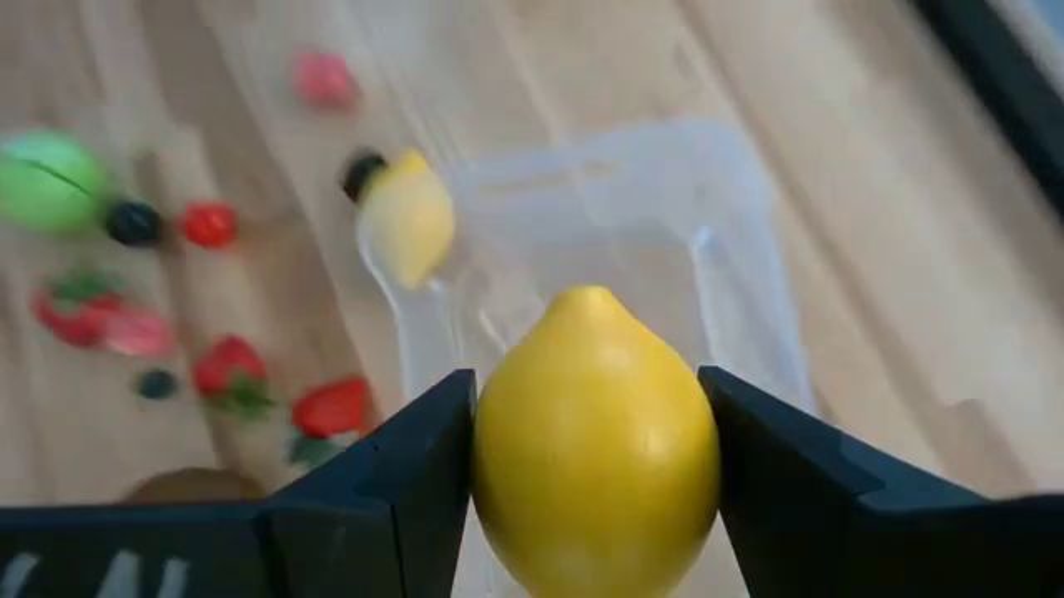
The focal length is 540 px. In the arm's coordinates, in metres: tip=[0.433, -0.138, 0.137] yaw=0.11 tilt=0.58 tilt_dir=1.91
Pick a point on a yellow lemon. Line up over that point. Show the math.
Yellow lemon: pixel (594, 436)
Going straight down, the gripper lands at: (594, 390)
Error right in the image ≈ 0.002 m
Error up in the image ≈ -0.007 m
Image right, in the arm's axes = (cos(yaw), sin(yaw)) = (cos(0.11), sin(0.11)) = (0.994, 0.110)
Image up, in the arm's axes = (-sin(yaw), cos(yaw)) = (-0.110, 0.994)
Move = error right × image right + error up × image up = 0.002 × (0.994, 0.110) + (-0.007) × (-0.110, 0.994) = (0.003, -0.007) m
New position = tip + move = (0.433, -0.138) + (0.003, -0.007) = (0.436, -0.145) m
Distance to move = √(0.003² + (-0.007)²) = 0.008 m
Already lined up (within 0.02 m)? 0.008 < 0.02, so yes
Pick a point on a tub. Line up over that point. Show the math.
Tub: pixel (730, 284)
Going straight down, the gripper lands at: (594, 390)
Error right in the image ≈ 0.057 m
Error up in the image ≈ 0.053 m
Image right, in the arm's axes = (cos(yaw), sin(yaw)) = (cos(0.11), sin(0.11)) = (0.994, 0.110)
Image up, in the arm's axes = (-sin(yaw), cos(yaw)) = (-0.110, 0.994)
Move = error right × image right + error up × image up = 0.057 × (0.994, 0.110) + 0.053 × (-0.110, 0.994) = (0.051, 0.059) m
New position = tip + move = (0.433, -0.138) + (0.051, 0.059) = (0.484, -0.079) m
Distance to move = √(0.051² + 0.059²) = 0.078 m
Already lined up (within 0.02 m)? 0.078 ≥ 0.02, so no
